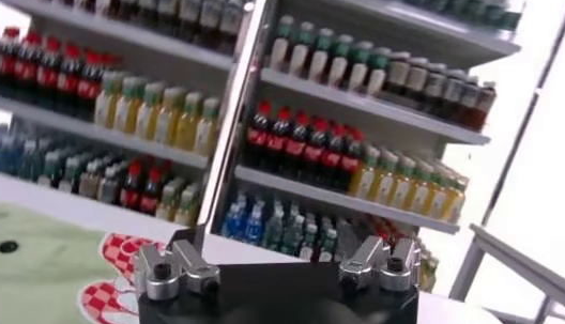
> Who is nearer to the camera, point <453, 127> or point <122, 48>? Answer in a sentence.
Checking point <453, 127> against point <122, 48>, the one with less depth is point <453, 127>.
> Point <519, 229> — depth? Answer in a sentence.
In this image, the depth of point <519, 229> is roughly 206 cm.
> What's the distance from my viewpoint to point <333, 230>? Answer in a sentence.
Relative to the camera, point <333, 230> sits at a depth of 138 cm.
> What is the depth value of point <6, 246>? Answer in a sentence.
The camera is separated from point <6, 246> by 31 cm.
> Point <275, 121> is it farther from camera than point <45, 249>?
yes
